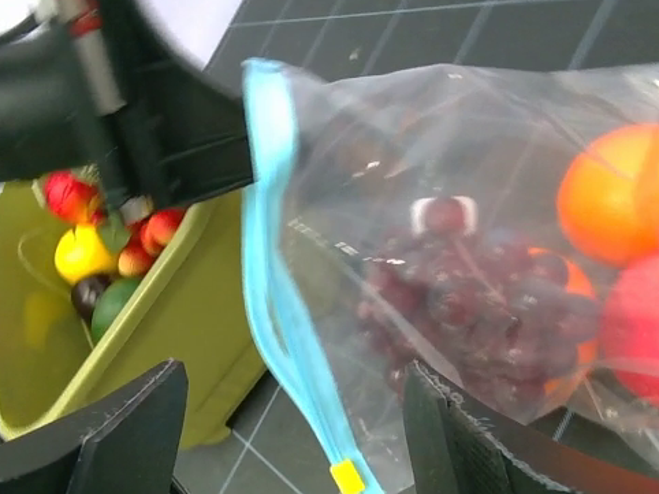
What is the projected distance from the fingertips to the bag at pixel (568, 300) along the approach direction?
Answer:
approximately 8.2 centimetres
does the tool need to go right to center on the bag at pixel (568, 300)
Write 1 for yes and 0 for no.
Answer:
1
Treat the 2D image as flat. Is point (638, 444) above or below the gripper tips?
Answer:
below
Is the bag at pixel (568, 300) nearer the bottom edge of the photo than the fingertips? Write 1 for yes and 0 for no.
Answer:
0
